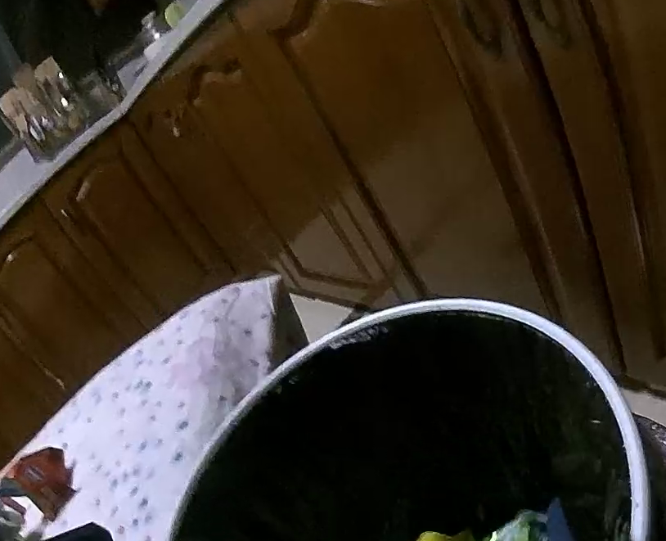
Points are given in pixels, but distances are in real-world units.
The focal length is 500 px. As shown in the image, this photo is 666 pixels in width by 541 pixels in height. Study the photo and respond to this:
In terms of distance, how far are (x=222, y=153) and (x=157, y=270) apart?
2.020 feet

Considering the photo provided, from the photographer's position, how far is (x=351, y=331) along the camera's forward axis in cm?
23.6

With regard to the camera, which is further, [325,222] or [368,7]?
[325,222]

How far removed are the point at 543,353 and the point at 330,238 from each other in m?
0.860

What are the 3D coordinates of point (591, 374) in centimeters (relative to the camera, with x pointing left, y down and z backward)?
(-8.0, 3.1, -14.0)

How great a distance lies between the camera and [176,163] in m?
1.408

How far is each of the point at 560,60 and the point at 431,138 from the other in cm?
22.6

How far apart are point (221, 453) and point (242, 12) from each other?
0.679 m

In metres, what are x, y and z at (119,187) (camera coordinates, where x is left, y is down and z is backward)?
(0.685, -0.284, -1.493)

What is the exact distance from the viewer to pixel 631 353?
58.3 centimetres

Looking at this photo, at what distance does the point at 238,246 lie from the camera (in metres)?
1.517

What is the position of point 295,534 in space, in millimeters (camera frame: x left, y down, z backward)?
(25, 133, -236)

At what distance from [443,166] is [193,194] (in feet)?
3.385

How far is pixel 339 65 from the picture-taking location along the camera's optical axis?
639 millimetres

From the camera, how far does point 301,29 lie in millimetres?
635

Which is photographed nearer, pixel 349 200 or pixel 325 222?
pixel 349 200

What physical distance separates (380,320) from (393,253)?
25.87 inches

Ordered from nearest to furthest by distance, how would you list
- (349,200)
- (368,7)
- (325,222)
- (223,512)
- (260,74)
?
(223,512)
(368,7)
(260,74)
(349,200)
(325,222)

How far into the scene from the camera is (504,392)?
21.3 cm

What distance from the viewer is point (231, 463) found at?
232 millimetres

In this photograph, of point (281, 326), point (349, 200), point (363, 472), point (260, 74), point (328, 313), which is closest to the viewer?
point (363, 472)

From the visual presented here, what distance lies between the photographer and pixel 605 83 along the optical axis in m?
0.381

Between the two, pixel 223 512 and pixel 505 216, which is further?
pixel 505 216
